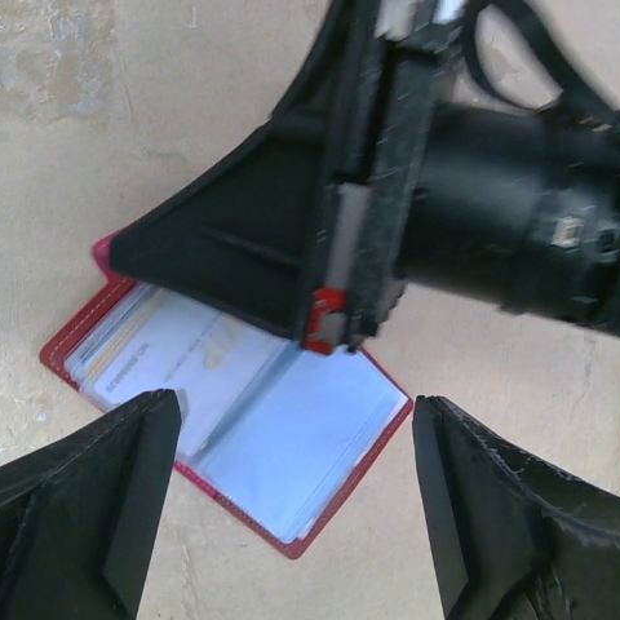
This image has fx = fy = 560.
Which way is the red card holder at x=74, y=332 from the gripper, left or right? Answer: left
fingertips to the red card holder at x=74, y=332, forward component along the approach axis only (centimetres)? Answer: 6.8 centimetres
